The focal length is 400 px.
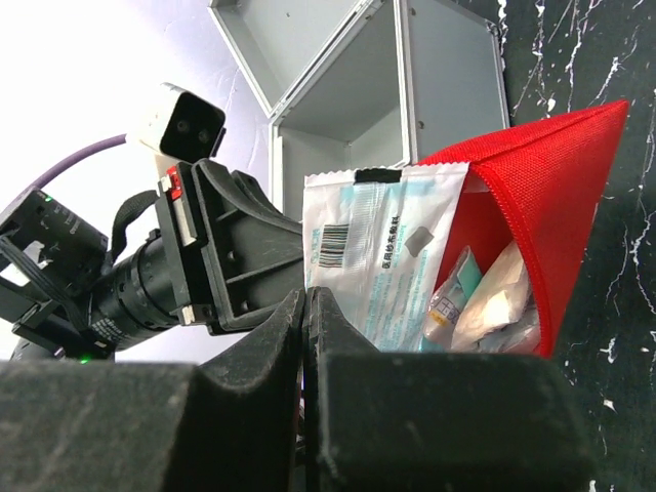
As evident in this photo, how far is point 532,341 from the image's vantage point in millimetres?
180

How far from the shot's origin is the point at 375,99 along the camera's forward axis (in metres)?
0.46

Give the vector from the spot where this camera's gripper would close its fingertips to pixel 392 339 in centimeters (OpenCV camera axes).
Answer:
(3.3, 1.9, 0.9)

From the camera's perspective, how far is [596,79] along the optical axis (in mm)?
281

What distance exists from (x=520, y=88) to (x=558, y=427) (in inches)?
14.42

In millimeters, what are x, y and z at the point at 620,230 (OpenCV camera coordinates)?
(190, -13, 259)

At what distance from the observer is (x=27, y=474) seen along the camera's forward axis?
28mm

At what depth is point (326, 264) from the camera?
143 millimetres

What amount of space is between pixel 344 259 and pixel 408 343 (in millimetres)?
46

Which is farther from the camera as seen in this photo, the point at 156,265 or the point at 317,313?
the point at 156,265

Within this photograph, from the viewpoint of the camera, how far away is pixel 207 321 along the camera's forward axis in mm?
209

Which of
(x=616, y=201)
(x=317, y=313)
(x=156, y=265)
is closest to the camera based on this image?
(x=317, y=313)

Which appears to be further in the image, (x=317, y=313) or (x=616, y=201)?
(x=616, y=201)

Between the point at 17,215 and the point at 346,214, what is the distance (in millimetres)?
193

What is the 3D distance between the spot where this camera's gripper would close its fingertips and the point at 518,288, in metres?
0.10

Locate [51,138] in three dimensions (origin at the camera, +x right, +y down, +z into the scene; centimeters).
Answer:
(-38.0, -15.2, 54.7)

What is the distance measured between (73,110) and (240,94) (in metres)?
0.24

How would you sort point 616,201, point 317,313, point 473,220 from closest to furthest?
point 317,313
point 473,220
point 616,201

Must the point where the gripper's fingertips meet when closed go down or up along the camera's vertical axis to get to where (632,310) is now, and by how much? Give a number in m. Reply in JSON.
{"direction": "down", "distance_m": 0.021}

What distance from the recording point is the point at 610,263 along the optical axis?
26.3cm

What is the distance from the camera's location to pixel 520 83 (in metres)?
0.33

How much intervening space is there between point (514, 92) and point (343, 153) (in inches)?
9.93

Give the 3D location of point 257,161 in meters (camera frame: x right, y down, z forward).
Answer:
(-0.120, -0.149, 0.680)

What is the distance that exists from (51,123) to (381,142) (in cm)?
44.9

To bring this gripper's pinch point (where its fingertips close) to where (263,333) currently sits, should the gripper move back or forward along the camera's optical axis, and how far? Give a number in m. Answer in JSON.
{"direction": "back", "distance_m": 0.052}

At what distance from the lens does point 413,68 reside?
286 mm

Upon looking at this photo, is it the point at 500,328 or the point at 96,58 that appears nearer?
the point at 500,328
